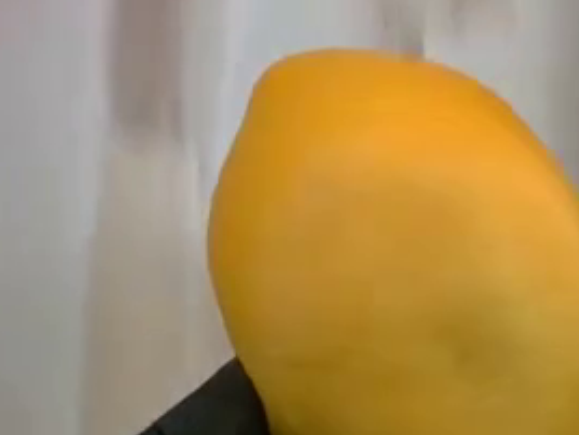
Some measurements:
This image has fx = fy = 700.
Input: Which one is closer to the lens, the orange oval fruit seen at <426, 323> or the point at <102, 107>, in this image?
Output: orange oval fruit seen at <426, 323>
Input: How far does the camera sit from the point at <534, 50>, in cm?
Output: 32.1
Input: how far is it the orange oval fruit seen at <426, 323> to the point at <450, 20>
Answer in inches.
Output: 10.5
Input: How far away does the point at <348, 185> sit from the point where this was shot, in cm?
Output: 7.8
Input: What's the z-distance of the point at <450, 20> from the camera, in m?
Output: 0.315
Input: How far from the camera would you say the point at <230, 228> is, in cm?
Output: 8.7
